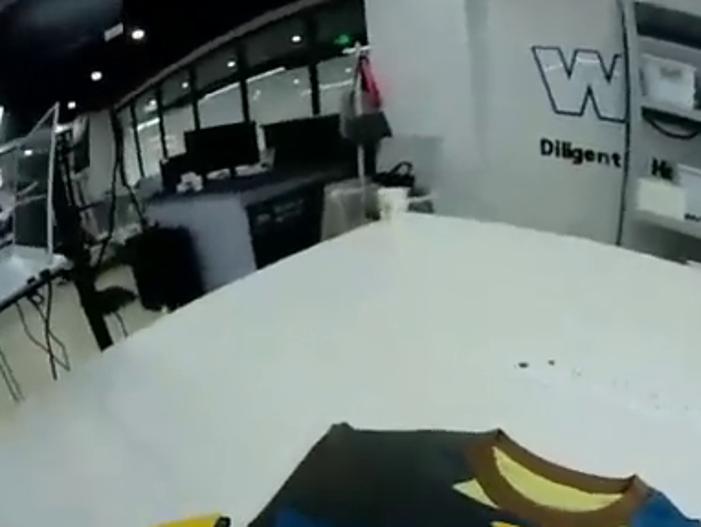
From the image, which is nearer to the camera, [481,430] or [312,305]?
[481,430]

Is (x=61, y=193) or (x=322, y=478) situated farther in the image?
(x=61, y=193)

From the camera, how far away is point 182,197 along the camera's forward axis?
228.1 cm

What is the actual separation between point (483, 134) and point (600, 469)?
244.0 cm

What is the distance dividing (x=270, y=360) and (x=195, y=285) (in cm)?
227.8

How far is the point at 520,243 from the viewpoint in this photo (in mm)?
761

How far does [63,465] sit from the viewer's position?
9.91 inches

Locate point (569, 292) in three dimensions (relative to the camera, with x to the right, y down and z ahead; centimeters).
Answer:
(32.8, 3.0, 51.9)

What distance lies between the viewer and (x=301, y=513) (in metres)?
0.203

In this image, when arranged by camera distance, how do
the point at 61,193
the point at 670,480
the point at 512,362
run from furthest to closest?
the point at 61,193
the point at 512,362
the point at 670,480

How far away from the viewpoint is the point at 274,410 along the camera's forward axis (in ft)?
1.059

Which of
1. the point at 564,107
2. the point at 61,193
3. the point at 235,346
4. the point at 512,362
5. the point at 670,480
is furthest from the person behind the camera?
the point at 564,107

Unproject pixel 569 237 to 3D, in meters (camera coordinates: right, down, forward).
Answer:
(0.506, -0.083, 0.808)

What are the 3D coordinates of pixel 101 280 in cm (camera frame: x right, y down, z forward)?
(-246.7, 4.0, 332.5)

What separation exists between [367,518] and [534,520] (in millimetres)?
110

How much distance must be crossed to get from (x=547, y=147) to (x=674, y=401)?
227.7cm

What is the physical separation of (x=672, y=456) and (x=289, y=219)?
222.0cm

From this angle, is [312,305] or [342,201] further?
[342,201]

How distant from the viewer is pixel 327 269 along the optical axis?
667mm

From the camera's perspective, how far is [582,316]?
0.447m

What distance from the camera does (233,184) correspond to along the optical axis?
231.7 centimetres

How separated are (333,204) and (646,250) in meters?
1.918

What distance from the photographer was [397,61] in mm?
2314
